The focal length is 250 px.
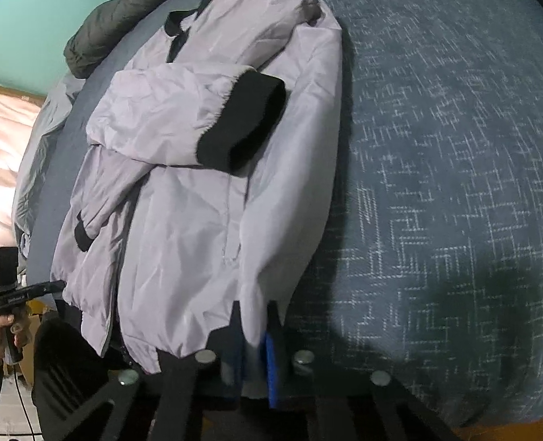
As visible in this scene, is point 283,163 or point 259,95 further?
point 259,95

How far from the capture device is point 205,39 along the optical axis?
0.803ft

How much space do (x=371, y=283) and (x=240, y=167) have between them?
0.367 feet

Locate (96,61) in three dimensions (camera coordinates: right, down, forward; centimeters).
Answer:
(-82.9, -82.8, 80.7)

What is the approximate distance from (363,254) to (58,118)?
56.01 inches

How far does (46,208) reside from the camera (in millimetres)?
580

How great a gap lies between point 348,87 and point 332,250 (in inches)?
4.79

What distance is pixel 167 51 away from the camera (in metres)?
0.292

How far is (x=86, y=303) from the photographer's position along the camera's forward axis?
0.748ft

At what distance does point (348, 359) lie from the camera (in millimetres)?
115

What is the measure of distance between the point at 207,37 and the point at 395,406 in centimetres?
36.2

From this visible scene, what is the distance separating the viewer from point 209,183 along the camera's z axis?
18.1 centimetres

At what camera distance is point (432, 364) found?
0.092 metres

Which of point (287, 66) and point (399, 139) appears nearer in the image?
point (399, 139)

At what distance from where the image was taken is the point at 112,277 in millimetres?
213

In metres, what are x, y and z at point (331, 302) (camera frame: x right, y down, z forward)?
(0.034, 0.045, 0.130)

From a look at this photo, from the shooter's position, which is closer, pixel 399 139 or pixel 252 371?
pixel 252 371

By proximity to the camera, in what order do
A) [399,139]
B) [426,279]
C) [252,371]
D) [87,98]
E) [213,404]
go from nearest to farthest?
1. [213,404]
2. [252,371]
3. [426,279]
4. [399,139]
5. [87,98]

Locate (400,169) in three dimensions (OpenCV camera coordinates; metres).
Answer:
(0.077, -0.032, 0.132)

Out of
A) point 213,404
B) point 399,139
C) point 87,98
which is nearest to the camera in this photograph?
point 213,404

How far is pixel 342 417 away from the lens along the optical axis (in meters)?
0.046

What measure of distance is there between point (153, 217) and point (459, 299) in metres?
0.224

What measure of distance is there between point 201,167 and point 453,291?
0.192m
